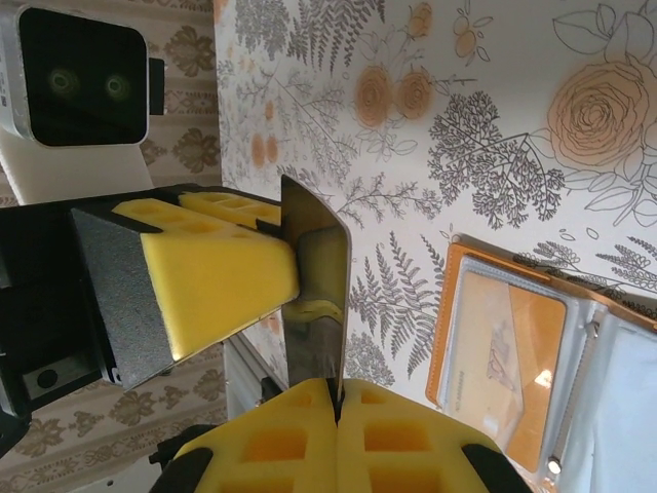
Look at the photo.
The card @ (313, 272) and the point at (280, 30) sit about 34.0 cm from each other.
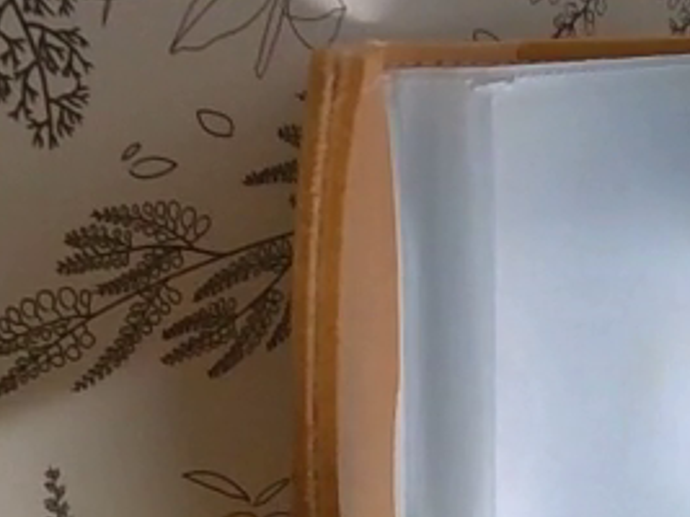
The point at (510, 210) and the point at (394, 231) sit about 1.6 cm from each other.
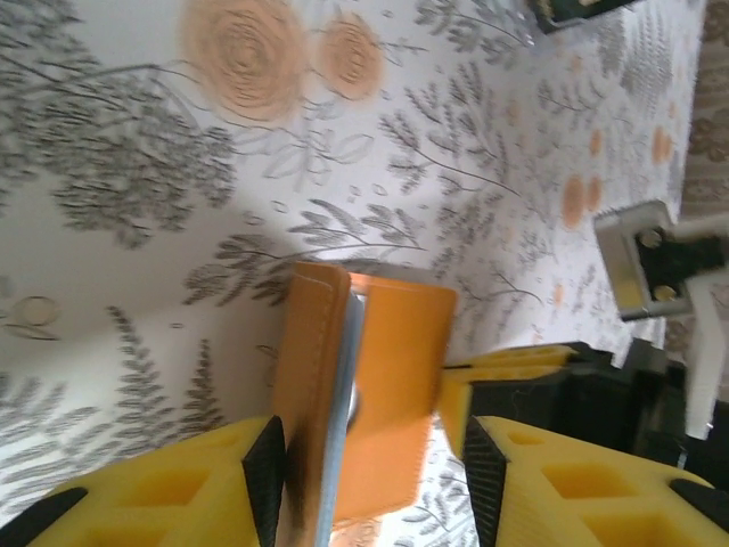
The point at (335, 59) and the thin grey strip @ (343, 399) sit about 11.8 cm from each other.
